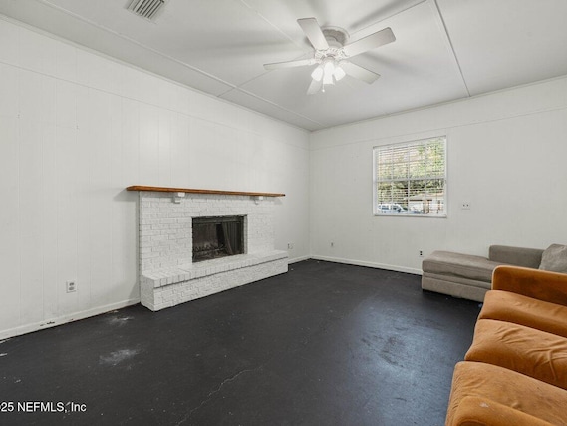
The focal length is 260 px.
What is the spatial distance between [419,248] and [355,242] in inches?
46.3

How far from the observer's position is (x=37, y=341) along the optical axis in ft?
7.78

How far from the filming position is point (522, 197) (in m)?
3.42

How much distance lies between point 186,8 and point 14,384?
3.05 meters

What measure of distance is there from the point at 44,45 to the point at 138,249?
2.22m

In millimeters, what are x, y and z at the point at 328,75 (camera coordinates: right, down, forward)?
(467, -1413, 2659)

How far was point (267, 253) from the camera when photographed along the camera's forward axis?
14.6 ft

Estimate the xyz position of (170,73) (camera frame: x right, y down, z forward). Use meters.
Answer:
(-1.41, -1.77, 3.37)

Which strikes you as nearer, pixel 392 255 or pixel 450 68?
pixel 450 68

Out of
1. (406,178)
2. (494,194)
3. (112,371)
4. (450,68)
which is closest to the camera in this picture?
(112,371)

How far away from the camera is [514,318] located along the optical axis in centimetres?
166

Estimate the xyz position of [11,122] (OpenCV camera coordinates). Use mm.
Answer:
(-2450, -820, 2474)

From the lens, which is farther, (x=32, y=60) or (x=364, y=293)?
(x=364, y=293)

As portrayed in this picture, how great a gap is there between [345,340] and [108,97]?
3.57 metres

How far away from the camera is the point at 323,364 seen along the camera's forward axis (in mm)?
1956

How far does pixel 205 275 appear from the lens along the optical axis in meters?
3.43

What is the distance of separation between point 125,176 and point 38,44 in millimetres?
1378

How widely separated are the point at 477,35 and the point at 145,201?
3.95m

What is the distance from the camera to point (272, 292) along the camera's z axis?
141 inches

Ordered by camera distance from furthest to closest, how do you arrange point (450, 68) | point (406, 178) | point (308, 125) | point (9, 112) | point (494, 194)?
1. point (308, 125)
2. point (406, 178)
3. point (494, 194)
4. point (450, 68)
5. point (9, 112)

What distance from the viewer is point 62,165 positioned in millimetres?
2733

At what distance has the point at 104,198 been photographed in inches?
118

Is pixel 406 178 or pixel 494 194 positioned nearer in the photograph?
pixel 494 194
